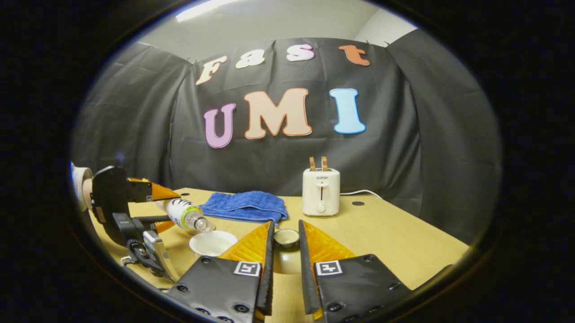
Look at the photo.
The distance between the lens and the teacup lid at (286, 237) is 0.115 metres.
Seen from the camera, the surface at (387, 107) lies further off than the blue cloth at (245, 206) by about 0.117 metres.
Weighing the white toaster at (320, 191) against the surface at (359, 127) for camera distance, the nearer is the white toaster at (320, 191).
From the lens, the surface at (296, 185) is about 0.775 metres away.
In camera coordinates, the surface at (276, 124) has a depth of 0.765 metres.
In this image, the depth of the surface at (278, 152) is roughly 0.775 metres.
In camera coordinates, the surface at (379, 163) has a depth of 0.618 metres.
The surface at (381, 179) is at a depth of 0.622 metres.
